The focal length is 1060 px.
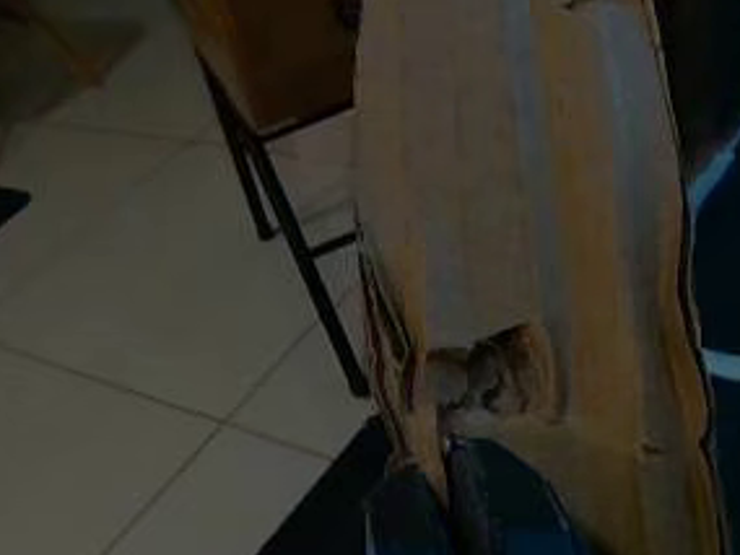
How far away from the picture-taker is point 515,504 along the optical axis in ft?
0.309

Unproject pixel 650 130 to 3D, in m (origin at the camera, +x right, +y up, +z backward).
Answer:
(0.034, 0.018, -0.130)

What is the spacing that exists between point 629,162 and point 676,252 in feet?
0.041

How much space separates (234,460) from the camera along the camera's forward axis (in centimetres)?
118.3

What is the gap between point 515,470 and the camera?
0.103 meters

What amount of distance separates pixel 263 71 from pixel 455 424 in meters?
0.831

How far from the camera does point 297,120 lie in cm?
95.7

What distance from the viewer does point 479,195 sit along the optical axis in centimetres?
13.0

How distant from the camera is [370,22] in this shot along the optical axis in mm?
147

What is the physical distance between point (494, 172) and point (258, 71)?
814 mm

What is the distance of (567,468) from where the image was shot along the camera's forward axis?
114mm

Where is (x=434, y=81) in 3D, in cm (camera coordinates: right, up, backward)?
(0.8, 2.5, -14.0)

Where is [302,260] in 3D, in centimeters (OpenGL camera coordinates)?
(-7.8, 1.8, -119.8)

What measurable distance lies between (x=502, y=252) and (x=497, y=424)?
0.021 metres

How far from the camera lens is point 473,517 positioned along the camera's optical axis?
0.313 ft

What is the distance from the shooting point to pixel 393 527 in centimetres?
9.5
